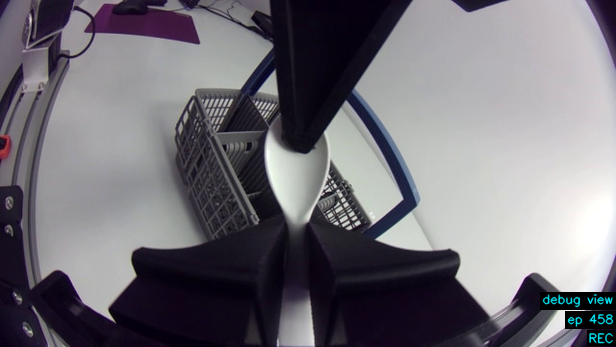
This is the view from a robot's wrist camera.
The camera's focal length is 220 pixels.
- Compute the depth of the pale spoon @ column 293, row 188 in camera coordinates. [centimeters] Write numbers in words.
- Ten centimetres.
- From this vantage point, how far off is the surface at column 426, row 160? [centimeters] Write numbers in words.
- Sixty-five centimetres.
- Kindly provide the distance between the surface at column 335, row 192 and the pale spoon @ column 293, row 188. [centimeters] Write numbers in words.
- Eighteen centimetres.
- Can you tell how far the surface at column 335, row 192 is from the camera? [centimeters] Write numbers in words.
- Twenty-seven centimetres.
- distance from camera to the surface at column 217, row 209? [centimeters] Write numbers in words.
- Twenty centimetres.
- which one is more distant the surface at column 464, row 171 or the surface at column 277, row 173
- The surface at column 464, row 171.
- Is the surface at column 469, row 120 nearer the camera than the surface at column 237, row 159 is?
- No.
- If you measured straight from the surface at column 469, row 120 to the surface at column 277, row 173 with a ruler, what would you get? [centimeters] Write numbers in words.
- Seventy-one centimetres.
